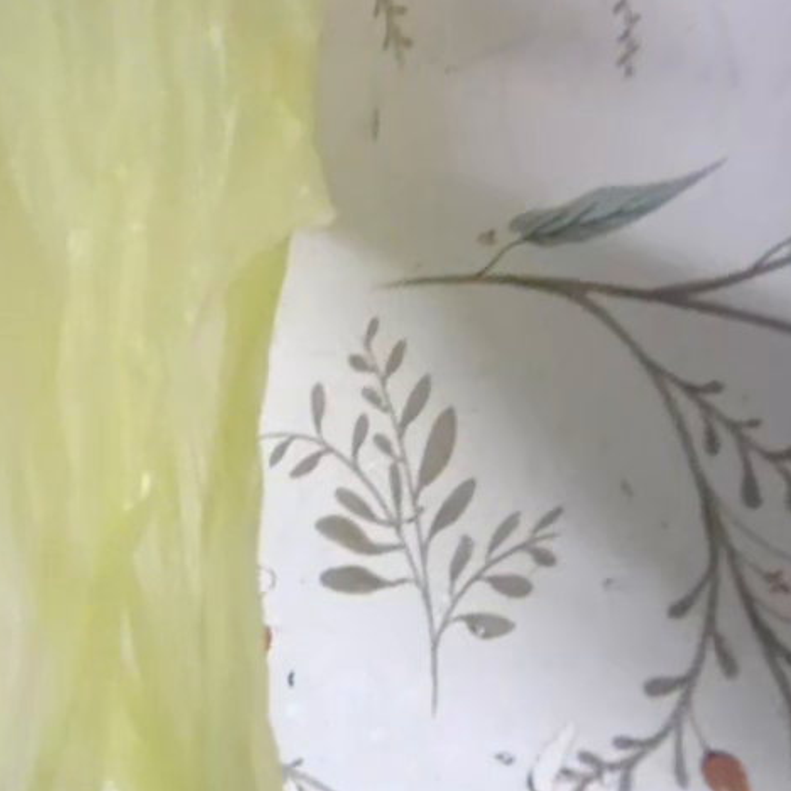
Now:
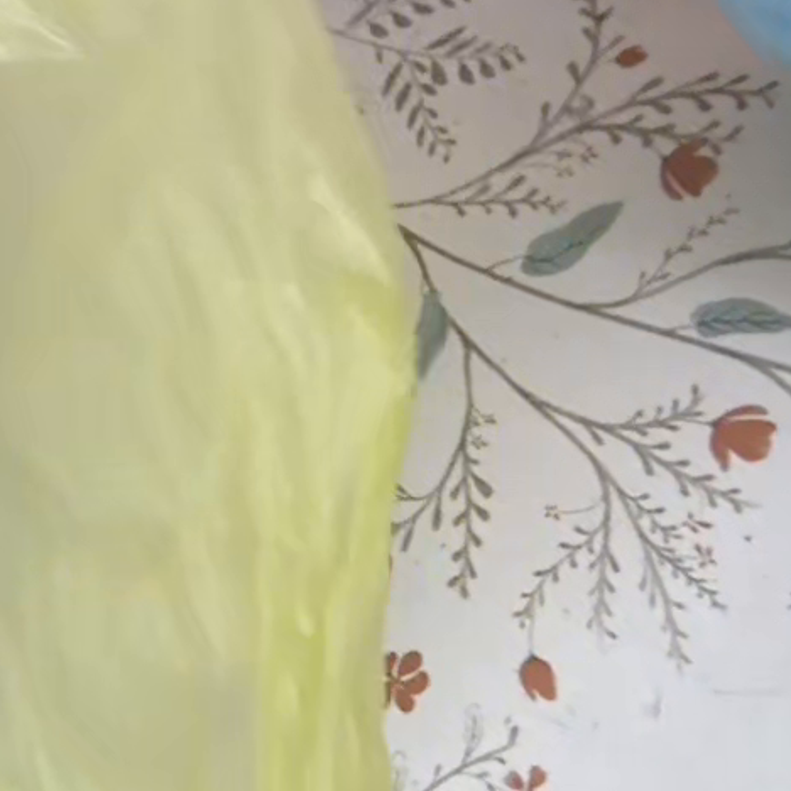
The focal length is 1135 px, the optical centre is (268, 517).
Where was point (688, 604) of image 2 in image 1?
out of view
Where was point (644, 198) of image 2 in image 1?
out of view
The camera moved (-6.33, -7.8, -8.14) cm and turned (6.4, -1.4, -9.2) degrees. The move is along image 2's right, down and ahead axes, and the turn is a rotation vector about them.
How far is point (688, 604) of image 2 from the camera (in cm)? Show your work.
In image 1: out of view, so can't triangulate
Estimated depth ≈ 27.5 cm
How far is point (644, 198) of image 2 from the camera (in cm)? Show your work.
In image 1: out of view, so can't triangulate
Estimated depth ≈ 31.4 cm
